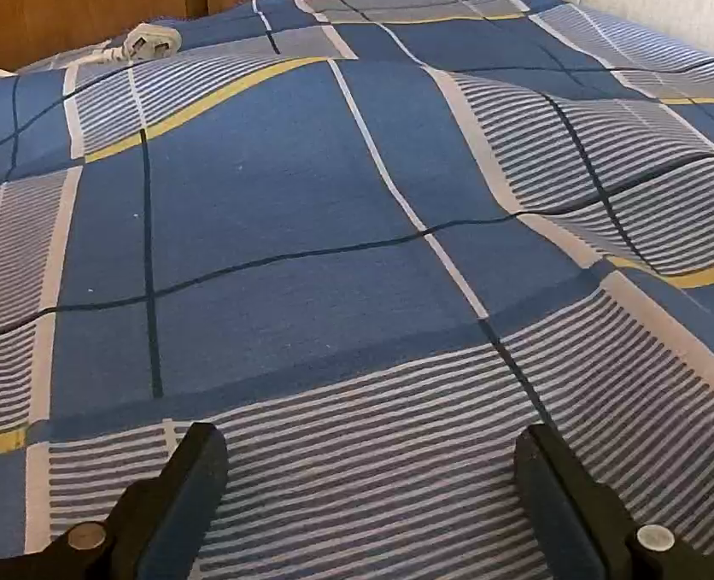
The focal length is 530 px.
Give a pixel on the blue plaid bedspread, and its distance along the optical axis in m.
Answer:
(296, 225), 0.187 m

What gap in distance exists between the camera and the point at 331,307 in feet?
0.518

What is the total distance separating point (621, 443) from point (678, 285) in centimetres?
7.7

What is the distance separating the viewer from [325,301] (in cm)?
15.9

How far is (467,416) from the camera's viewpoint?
5.09 inches

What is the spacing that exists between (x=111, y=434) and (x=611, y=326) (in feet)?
0.462

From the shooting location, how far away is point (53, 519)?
10.4 cm

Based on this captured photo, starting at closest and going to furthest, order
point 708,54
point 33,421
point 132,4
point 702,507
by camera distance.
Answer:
point 702,507 → point 33,421 → point 708,54 → point 132,4

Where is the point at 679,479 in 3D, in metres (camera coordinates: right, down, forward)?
(0.073, 0.043, 0.098)

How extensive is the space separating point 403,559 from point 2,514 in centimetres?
10.2

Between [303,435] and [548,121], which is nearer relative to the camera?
[303,435]

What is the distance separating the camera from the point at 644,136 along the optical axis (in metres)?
0.186

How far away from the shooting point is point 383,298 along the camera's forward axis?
0.527ft

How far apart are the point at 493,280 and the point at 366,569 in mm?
98

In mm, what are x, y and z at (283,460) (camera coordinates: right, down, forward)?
(-18, 41, 121)

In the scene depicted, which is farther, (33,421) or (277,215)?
(277,215)

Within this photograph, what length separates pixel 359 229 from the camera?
185 mm

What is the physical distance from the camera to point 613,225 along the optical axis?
0.613ft
